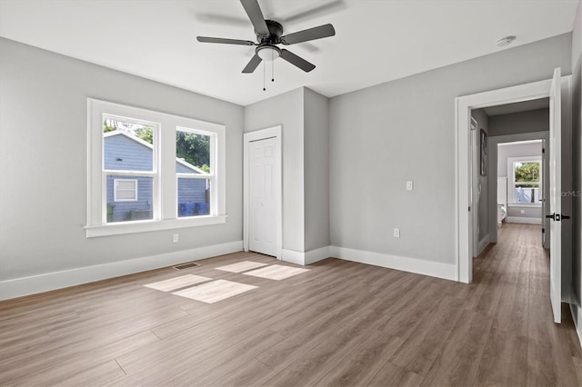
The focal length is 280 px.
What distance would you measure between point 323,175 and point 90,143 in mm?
3336

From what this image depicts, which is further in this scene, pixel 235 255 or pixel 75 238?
pixel 235 255

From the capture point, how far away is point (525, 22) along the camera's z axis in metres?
2.70

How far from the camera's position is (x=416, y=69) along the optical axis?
148 inches

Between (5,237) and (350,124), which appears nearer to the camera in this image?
(5,237)

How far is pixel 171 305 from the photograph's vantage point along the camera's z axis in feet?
9.32

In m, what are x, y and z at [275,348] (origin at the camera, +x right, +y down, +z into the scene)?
(-0.11, 1.14, 2.07)

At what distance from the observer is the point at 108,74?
370 cm

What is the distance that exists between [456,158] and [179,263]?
4.20 m

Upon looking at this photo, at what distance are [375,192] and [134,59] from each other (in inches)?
146

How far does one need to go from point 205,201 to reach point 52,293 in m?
2.35

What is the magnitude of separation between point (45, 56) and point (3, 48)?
13.3 inches

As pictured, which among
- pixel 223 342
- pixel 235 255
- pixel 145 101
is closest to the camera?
pixel 223 342

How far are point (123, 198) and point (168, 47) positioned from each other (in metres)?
2.11

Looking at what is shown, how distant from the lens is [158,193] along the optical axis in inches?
167

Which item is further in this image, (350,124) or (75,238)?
(350,124)

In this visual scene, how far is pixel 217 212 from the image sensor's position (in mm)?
5008

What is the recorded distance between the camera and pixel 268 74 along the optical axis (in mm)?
3865

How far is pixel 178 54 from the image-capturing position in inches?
130

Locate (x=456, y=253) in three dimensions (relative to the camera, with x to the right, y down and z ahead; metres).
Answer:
(2.07, 0.76, 3.53)

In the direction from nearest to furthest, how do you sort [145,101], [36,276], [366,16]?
[366,16], [36,276], [145,101]

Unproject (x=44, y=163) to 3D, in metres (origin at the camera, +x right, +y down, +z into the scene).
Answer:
(-2.82, -0.34, 3.22)

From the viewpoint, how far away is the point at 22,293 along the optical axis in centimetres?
306
